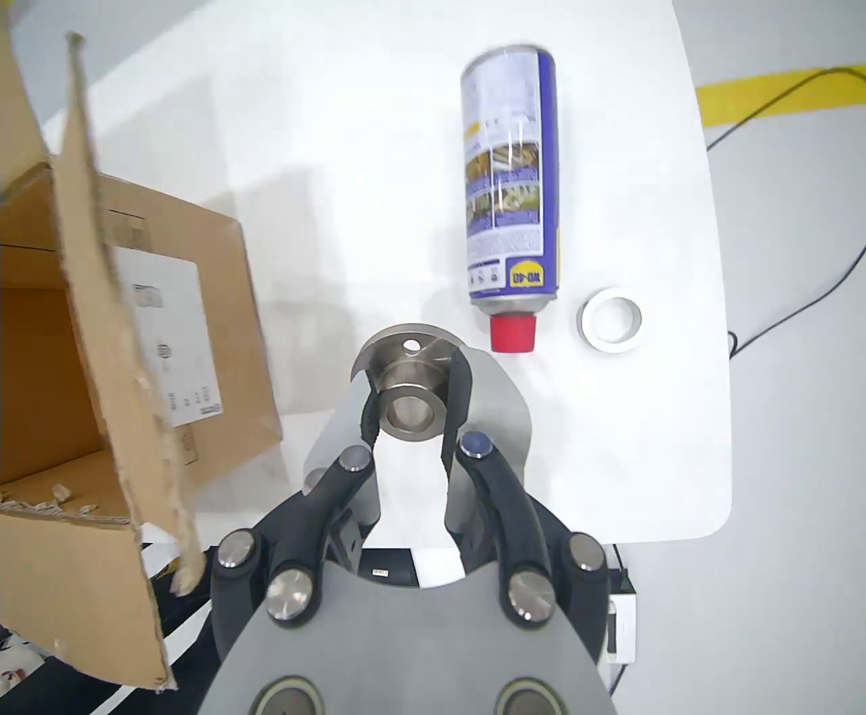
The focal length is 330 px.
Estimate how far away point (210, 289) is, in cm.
29.3
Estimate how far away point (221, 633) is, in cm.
6.1
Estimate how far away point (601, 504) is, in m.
0.289
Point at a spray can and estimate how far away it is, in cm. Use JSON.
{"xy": [509, 88], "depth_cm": 19.3}
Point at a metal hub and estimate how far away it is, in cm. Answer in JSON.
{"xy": [407, 358], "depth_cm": 13.1}
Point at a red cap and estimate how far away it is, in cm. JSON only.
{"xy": [512, 331], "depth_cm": 24.3}
